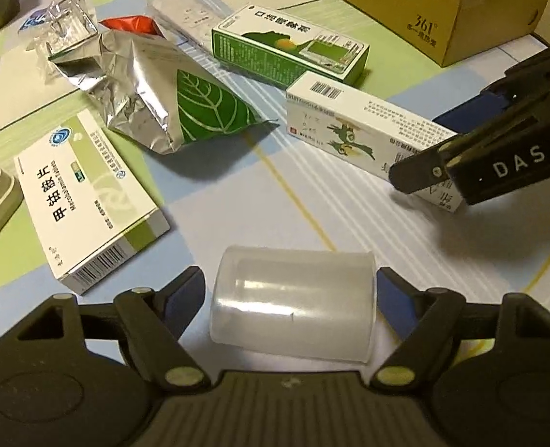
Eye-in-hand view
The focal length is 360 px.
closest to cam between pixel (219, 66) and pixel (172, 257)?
pixel (172, 257)
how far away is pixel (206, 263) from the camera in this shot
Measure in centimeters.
19.8 centimeters
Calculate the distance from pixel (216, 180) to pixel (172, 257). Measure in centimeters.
5.7 centimeters
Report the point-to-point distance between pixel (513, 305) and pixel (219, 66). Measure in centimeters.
28.4 centimeters
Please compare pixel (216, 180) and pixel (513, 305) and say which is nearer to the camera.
pixel (513, 305)
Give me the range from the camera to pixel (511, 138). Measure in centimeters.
10.0 centimeters
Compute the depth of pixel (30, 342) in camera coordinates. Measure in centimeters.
6.4 centimeters
